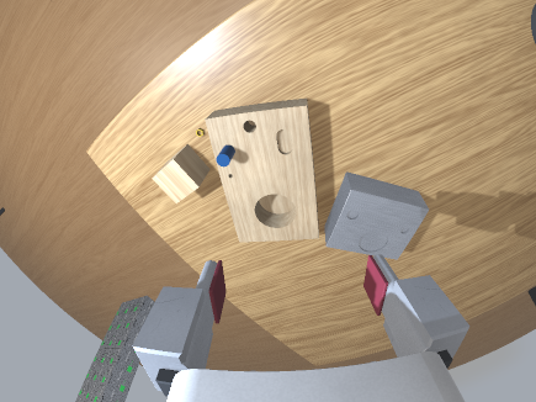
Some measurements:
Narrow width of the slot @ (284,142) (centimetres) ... 1.6 cm
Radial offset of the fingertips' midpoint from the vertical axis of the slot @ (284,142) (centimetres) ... 2.0 cm
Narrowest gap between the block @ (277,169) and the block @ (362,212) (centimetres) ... 1.1 cm
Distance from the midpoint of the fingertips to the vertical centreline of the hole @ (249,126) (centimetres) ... 5.8 cm
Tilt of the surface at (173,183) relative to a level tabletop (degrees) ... 0°
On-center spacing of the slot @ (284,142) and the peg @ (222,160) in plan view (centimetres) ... 6.6 cm
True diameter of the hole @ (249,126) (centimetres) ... 1.5 cm
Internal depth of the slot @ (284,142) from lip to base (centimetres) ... 0.6 cm
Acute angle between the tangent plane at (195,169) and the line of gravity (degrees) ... 0°
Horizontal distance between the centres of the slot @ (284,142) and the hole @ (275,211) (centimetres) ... 9.7 cm
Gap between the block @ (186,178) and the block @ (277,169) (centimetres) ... 2.6 cm
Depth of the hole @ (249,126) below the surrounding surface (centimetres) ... 2.6 cm
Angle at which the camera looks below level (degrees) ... 55°
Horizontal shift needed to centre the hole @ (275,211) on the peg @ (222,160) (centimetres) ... 10.0 cm
